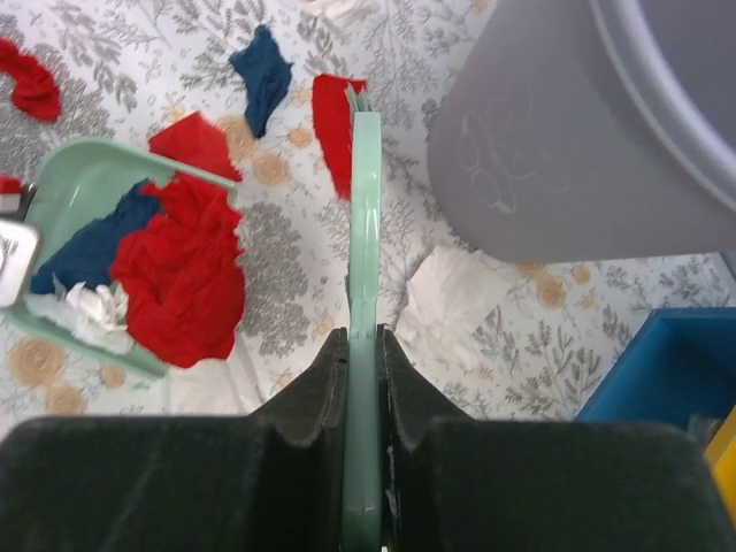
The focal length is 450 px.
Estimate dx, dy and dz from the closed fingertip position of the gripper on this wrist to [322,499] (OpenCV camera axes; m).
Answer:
(-0.004, 0.008, -0.093)

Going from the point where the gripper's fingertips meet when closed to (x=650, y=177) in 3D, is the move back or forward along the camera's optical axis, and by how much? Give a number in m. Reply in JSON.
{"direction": "forward", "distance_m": 0.033}

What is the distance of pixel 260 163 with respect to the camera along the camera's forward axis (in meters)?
0.391

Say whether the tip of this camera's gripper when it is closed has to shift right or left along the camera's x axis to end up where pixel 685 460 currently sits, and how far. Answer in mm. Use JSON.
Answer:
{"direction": "right", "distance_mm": 24}

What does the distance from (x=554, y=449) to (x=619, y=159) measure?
0.629 feet

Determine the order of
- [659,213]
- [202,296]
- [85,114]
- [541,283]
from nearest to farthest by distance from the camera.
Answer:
1. [659,213]
2. [202,296]
3. [85,114]
4. [541,283]

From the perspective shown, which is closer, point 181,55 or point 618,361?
point 181,55

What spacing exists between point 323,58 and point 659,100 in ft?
1.066

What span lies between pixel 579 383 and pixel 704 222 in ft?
0.905

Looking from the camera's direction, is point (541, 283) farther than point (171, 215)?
Yes

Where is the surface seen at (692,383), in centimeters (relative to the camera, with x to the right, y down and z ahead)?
(31.8, 10.0, 43.7)

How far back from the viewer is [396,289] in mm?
404

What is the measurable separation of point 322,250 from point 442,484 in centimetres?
36.8

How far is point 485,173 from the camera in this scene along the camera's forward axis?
0.300m

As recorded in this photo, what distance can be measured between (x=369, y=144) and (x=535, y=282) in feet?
1.055

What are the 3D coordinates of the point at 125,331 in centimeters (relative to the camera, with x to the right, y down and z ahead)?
(-16.8, 3.5, 31.1)

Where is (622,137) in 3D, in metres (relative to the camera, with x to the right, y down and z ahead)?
(0.101, -0.057, 0.177)

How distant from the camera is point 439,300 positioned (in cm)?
38.1

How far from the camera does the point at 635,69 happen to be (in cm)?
15.1

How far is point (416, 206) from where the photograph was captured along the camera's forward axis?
0.414 metres

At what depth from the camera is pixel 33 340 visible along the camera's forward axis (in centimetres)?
35.0

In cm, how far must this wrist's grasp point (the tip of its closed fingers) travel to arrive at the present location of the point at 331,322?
24.5

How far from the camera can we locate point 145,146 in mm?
375

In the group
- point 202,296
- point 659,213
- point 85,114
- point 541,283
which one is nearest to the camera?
point 659,213

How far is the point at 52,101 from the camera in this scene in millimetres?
354

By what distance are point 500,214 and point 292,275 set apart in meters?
0.178
